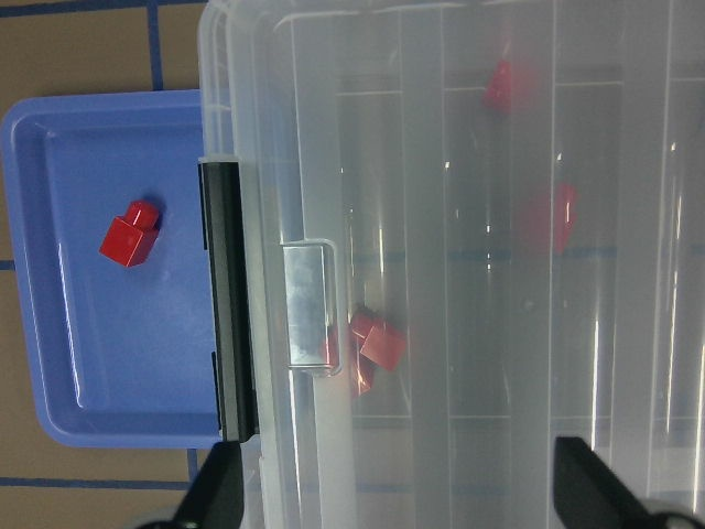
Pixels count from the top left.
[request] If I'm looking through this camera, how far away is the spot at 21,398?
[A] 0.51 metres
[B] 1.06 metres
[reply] A
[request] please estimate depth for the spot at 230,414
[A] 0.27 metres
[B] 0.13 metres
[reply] A
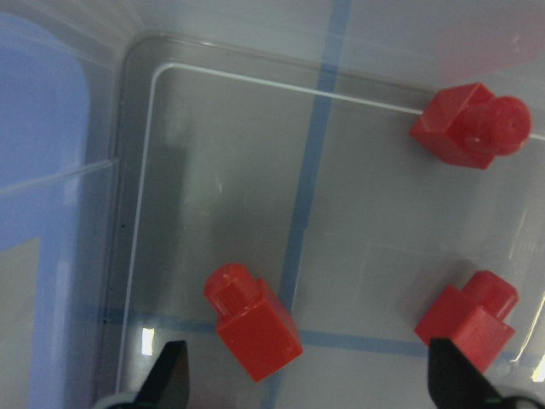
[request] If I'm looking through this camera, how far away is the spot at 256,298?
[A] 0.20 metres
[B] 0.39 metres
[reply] A
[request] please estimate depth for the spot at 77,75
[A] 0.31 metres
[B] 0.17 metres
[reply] B
